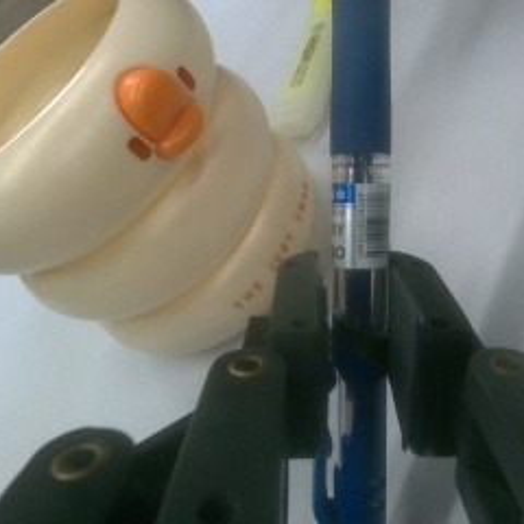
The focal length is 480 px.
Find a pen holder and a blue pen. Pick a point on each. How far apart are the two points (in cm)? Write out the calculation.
Pen holder: at (108, 180), depth ≈ 11.2 cm
Blue pen: at (361, 134), depth ≈ 8.6 cm
Offset across the image ≈ 5.7 cm
Depth offset = 11.2 - 8.6 = 2.6 cm
Straight-line distance = √(offset across the image² + depth offset²) = √(5.7² + 2.6²) = 6.3 cm
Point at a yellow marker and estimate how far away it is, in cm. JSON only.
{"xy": [298, 118], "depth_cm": 21.2}
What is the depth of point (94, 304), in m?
0.144
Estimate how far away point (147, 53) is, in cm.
11.4
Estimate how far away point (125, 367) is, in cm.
19.9
